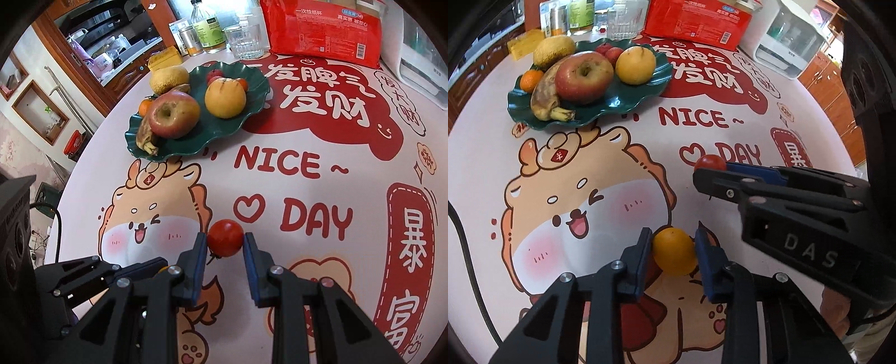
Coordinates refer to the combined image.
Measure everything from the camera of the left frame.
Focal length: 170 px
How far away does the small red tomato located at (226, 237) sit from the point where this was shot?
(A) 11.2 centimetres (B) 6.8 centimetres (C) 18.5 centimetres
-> (A)
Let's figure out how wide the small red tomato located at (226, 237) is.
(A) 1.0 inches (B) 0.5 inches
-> (A)
